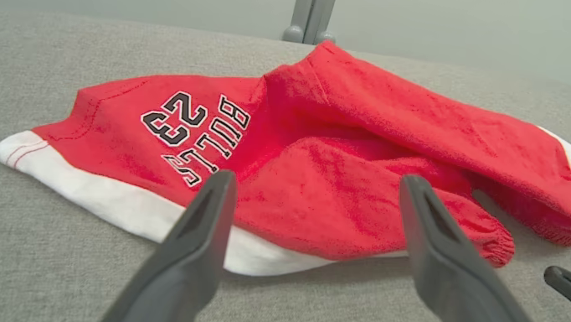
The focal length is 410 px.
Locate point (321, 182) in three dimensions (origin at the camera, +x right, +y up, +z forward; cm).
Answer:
(2.1, -1.2, 22.4)

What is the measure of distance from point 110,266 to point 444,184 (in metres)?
0.190

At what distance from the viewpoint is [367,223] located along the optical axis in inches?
8.23

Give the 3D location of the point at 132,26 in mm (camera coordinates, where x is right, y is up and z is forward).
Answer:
(-145, 129, 395)

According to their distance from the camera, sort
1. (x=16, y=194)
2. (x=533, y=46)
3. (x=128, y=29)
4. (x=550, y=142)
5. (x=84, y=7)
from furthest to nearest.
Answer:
(x=533, y=46) > (x=84, y=7) > (x=128, y=29) > (x=550, y=142) > (x=16, y=194)

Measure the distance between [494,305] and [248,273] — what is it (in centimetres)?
14.6

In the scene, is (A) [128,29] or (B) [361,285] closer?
(B) [361,285]

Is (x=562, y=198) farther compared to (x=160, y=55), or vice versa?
(x=160, y=55)

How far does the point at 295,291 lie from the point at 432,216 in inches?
5.51

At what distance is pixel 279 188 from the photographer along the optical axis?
8.60 inches

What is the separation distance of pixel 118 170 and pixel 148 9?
58.4cm

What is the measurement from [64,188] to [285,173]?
11.9 centimetres

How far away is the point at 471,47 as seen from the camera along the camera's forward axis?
872 millimetres

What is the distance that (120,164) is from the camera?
0.773 ft

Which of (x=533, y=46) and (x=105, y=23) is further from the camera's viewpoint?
(x=533, y=46)

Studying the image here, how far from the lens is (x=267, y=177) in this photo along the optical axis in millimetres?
226

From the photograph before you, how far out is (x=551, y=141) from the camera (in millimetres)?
279

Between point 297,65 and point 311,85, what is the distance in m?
0.019

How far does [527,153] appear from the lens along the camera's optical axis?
0.260m

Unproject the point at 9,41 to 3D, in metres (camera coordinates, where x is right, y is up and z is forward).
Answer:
(-0.216, 0.094, 0.324)

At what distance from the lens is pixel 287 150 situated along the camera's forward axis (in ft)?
0.791

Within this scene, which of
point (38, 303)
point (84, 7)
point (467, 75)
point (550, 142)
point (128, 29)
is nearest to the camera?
point (38, 303)

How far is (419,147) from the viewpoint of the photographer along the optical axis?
237 millimetres
